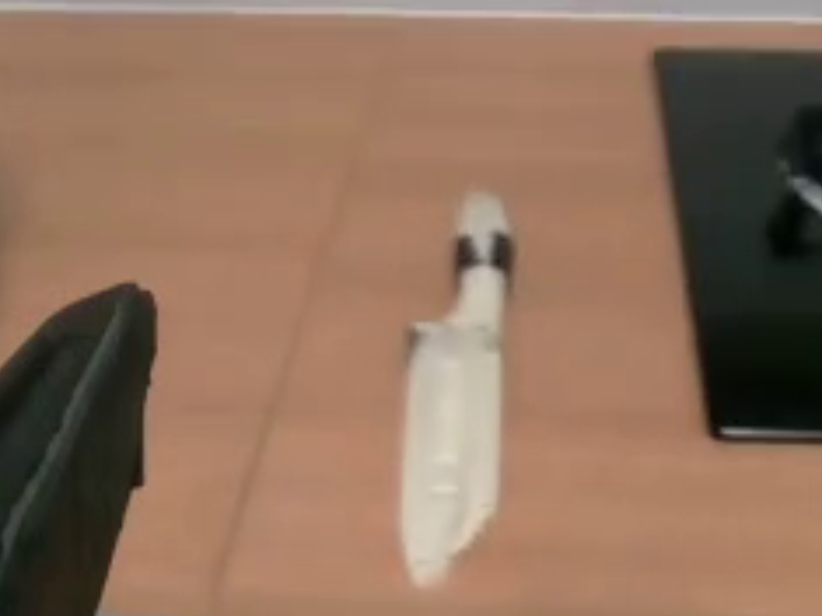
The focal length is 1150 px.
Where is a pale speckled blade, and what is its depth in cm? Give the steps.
Position in the image: (456, 390)
Endpoints: (407, 387), (501, 392)
Apparent size = √((501 - 407)² + (392 - 387)²) = 94 px
Actual size ≈ 4.1 cm
Depth = focal length · actual size / apparent size = 1150 · 4.1 / 94 = 50.2 cm
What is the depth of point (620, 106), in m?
0.760
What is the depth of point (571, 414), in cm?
50.6
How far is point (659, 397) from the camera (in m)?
0.515
